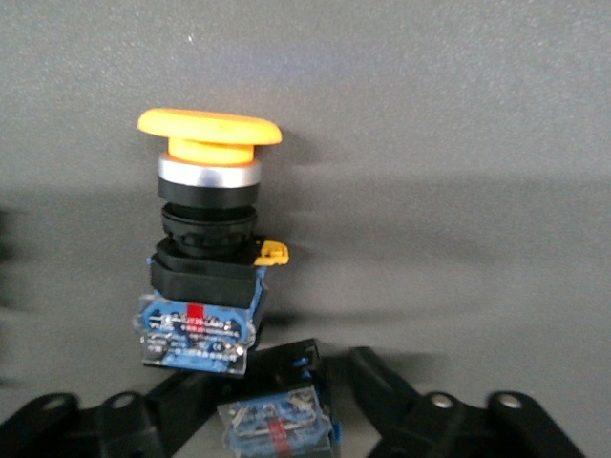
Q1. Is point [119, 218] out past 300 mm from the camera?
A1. Nope.

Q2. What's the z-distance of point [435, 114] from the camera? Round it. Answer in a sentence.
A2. Point [435, 114] has a depth from the camera of 12 cm.

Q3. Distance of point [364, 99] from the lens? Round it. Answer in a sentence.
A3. The distance between the lens and point [364, 99] is 12 cm.

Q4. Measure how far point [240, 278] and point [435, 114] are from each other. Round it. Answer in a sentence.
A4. The vector from point [240, 278] to point [435, 114] has a length of 8 cm.

